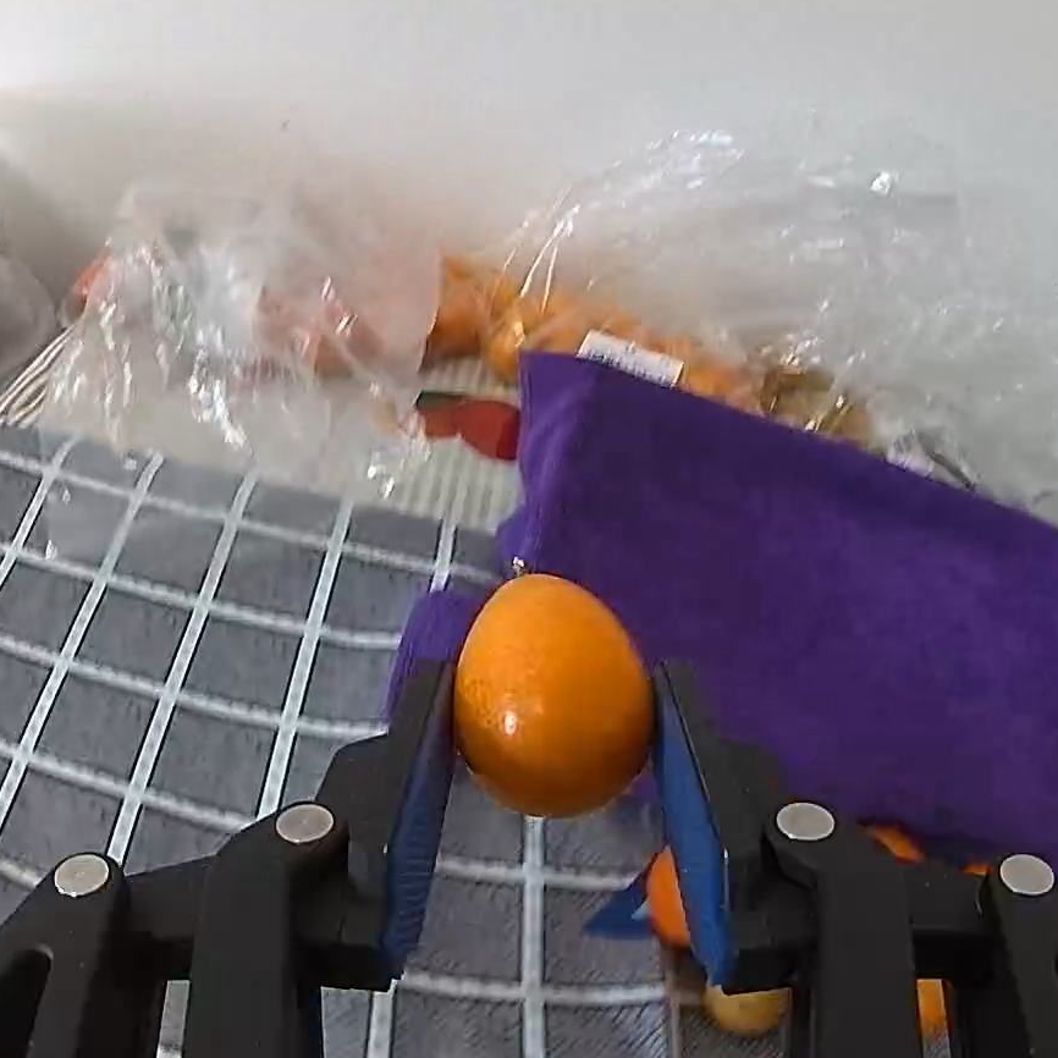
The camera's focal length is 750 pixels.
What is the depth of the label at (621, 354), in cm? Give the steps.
Real span: about 5.6 cm
Edges: (583, 341), (681, 374)
Apparent span = sqrt((681 - 583)^2 + (374 - 341)^2) = 103 px
Distance = focal length * real span / apparent span = 750 * 5.6 / 103 = 40.8 cm
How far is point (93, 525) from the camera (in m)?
0.256
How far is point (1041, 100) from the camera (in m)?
0.385
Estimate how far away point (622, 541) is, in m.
0.322
